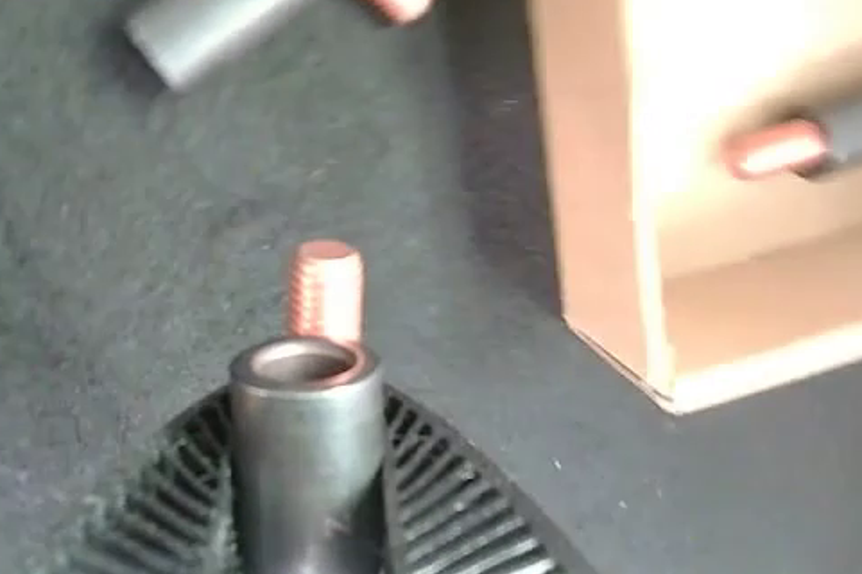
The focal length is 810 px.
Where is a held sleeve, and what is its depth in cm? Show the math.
Location: (305, 513)
Endpoints: (234, 499), (381, 495)
Apparent span = sqrt((381 - 234)^2 + (499 - 495)^2) = 147 px
Actual span: about 1.9 cm
Depth = focal length * actual span / apparent span = 810 * 1.9 / 147 = 10.5 cm
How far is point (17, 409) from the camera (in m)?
0.187
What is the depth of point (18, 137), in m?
0.173
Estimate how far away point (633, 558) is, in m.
0.257
